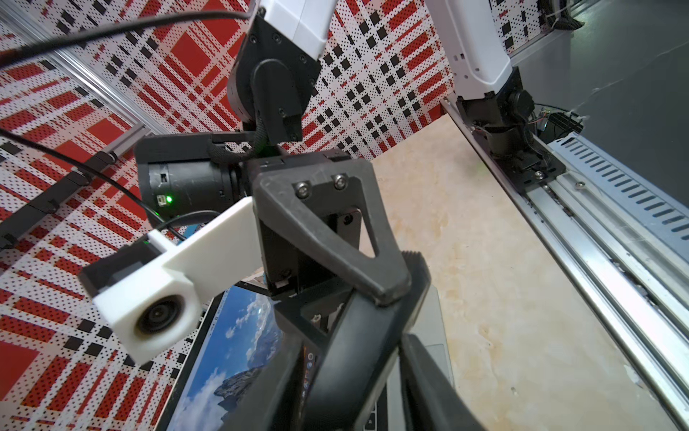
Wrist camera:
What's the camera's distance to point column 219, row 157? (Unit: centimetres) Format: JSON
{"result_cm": 17.9}
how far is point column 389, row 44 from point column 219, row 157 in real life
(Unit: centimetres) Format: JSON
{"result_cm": 58.9}
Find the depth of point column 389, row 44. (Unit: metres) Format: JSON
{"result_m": 0.605}
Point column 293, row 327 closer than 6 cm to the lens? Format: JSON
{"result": false}
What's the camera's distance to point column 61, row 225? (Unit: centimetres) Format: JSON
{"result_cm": 47.9}
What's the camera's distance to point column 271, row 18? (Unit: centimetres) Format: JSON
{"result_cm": 16.8}
